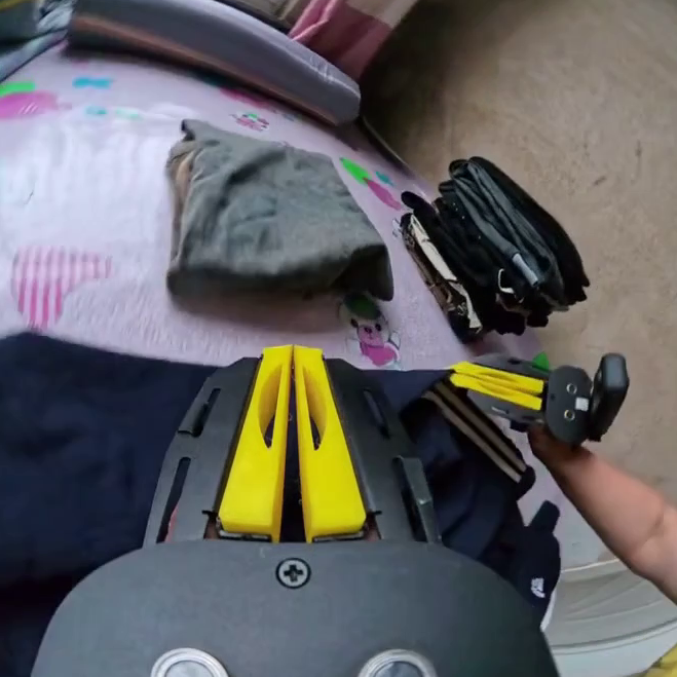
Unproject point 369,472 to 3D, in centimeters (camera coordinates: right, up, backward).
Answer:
(0.9, -3.6, -7.3)

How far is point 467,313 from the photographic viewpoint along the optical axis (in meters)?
0.621

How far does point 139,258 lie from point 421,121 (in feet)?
4.781

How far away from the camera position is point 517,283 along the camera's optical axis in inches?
19.54

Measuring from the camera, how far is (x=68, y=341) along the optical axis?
17.1 cm

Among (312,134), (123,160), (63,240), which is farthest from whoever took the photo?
(312,134)

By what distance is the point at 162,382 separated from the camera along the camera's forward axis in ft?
0.692

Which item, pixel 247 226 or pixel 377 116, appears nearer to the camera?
pixel 247 226

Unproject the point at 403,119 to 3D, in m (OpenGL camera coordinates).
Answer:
(0.352, 1.100, -1.216)

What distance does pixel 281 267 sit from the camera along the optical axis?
0.296 meters

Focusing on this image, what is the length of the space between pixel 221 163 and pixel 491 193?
0.530m

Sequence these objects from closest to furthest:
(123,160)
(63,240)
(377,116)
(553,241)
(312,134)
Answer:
(63,240) → (123,160) → (553,241) → (312,134) → (377,116)

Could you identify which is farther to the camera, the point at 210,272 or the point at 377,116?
the point at 377,116

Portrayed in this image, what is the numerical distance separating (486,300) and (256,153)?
1.737 feet

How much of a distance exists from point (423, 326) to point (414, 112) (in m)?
1.255

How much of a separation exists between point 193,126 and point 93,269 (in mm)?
310

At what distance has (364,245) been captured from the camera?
14.86 inches

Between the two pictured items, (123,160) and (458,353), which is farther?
(458,353)

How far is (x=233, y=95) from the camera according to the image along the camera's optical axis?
64.4 centimetres

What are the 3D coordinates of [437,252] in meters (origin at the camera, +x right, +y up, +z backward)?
(0.235, 0.204, -0.653)

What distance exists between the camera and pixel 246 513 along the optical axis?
59 millimetres

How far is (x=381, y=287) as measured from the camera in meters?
0.437

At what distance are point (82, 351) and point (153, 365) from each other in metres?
0.063
